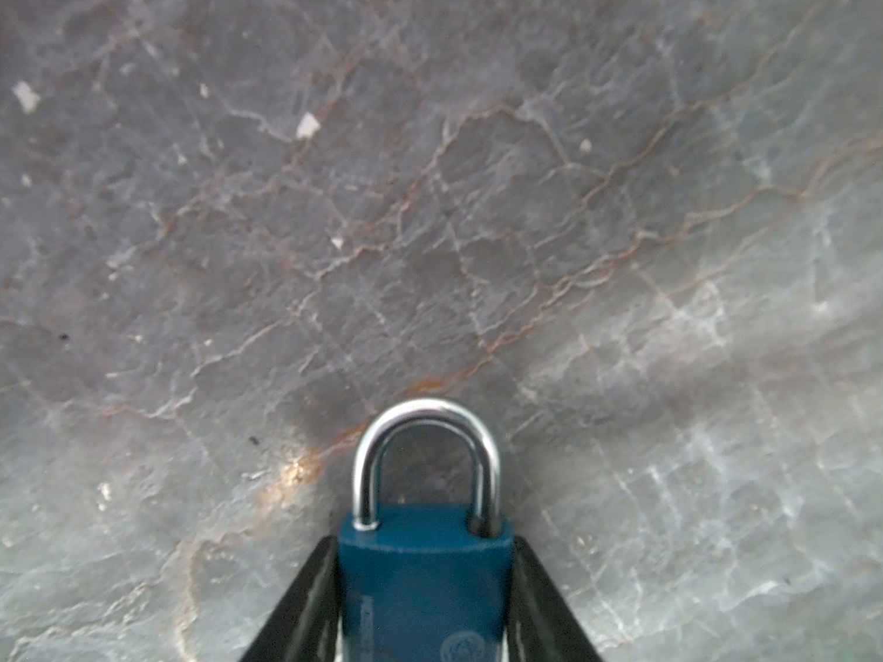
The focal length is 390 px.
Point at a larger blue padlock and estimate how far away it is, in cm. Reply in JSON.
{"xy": [425, 564], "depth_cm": 8.0}
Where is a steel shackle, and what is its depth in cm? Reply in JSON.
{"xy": [421, 410], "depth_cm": 8.4}
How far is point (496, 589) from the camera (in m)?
0.082
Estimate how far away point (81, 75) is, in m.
0.073
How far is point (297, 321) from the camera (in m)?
0.084
